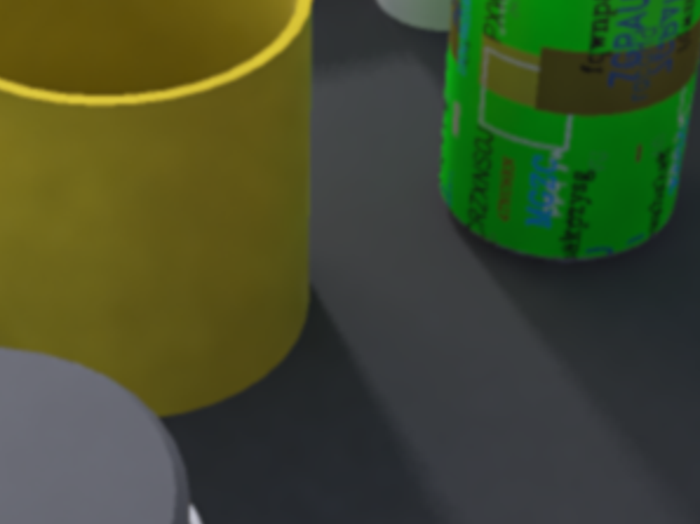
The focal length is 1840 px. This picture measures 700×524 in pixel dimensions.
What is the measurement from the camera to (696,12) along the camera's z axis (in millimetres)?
463

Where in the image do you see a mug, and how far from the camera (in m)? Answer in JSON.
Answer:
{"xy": [137, 186], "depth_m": 0.407}

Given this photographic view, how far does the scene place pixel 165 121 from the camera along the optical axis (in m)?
0.398

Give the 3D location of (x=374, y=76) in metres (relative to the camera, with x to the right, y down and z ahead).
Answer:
(0.008, -0.058, 0.570)

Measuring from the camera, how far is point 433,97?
1.844ft

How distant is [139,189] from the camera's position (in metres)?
0.408

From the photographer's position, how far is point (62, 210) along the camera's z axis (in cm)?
41.2

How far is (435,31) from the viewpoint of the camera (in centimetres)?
59.0

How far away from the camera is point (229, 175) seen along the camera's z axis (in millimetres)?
416

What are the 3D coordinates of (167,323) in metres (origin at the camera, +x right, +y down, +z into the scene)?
(-0.043, 0.014, 0.435)

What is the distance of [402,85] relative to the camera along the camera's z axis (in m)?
0.567
